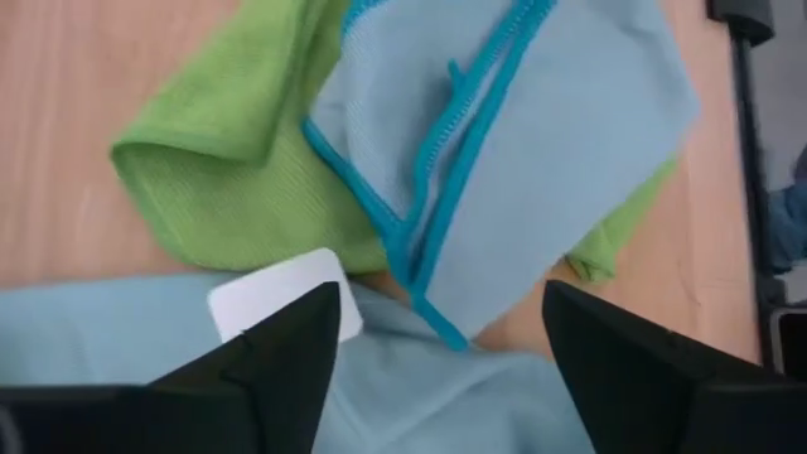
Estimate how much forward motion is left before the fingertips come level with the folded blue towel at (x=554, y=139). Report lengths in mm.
72 mm
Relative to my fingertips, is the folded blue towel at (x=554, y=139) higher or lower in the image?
Higher
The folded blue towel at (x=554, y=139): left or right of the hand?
Right
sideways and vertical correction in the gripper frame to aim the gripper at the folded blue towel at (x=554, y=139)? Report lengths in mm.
50 mm right and 34 mm up
